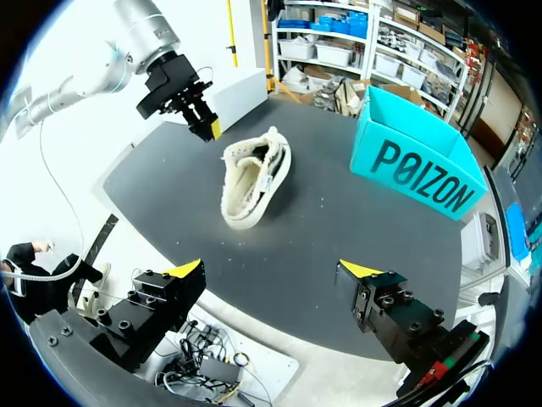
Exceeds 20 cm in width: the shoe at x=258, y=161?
no
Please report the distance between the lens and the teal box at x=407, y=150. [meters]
Around 0.287 m.
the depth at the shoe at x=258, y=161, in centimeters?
34.7 cm, roughly.
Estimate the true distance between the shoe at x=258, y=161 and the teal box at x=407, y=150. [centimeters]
It's about 32.0 cm.
